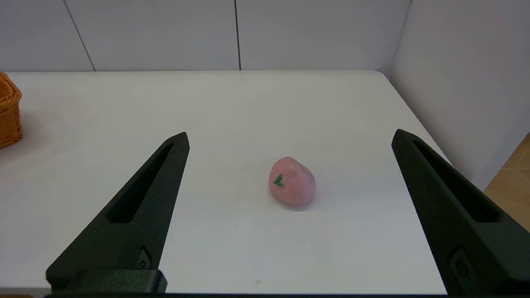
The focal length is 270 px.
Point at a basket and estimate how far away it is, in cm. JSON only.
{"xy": [8, 109], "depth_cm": 44.5}
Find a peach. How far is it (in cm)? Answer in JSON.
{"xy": [292, 180], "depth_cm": 33.3}
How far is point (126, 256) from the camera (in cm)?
6.8
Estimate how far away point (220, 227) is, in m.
0.333
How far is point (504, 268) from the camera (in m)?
0.063
